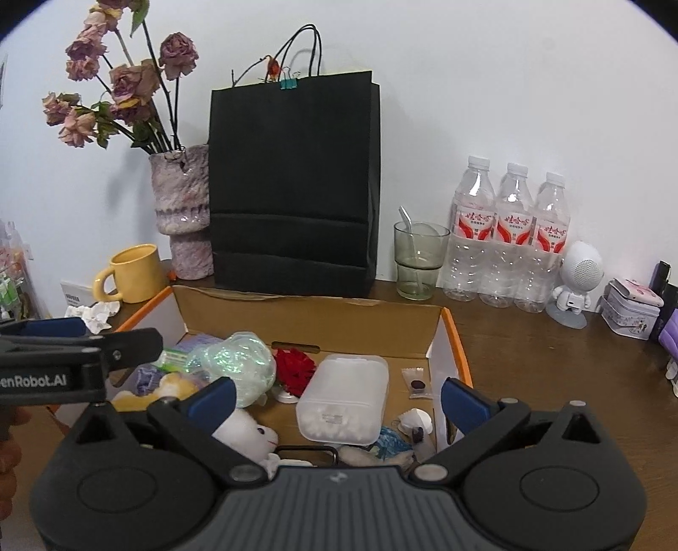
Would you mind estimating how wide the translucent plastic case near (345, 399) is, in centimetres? 6.4 centimetres
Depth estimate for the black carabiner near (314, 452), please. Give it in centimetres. 23.7 centimetres
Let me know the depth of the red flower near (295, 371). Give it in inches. 10.7 inches
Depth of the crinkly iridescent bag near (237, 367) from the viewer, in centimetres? 23.2 centimetres
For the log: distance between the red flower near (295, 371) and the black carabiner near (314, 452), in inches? 2.9 inches
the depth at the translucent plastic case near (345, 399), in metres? 0.233 metres
